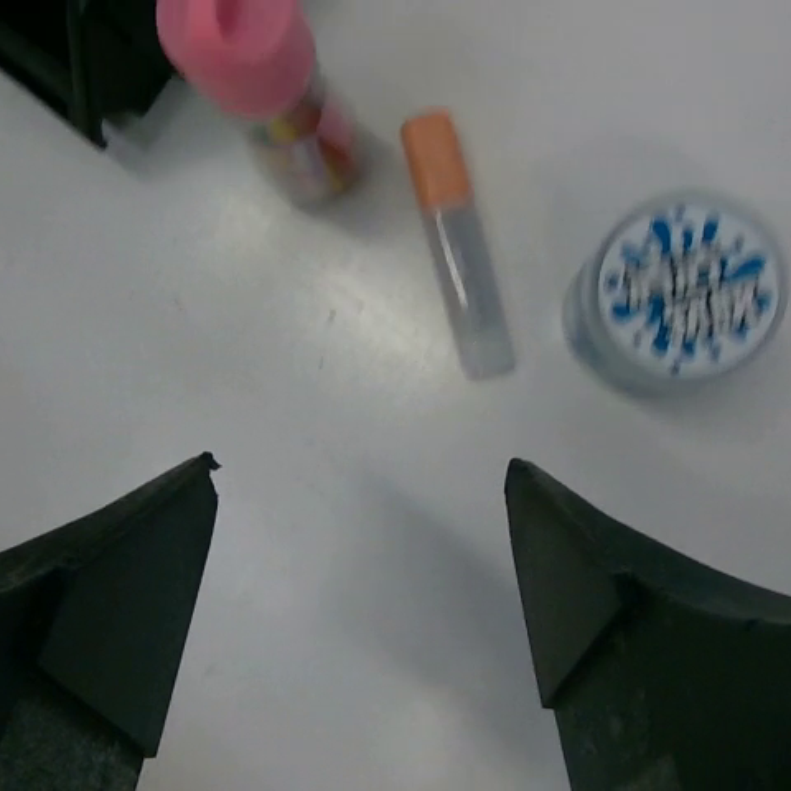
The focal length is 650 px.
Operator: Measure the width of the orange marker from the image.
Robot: approx. 2.3 centimetres
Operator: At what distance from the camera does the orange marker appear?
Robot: approx. 27.9 centimetres
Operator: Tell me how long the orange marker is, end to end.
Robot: approx. 11.7 centimetres
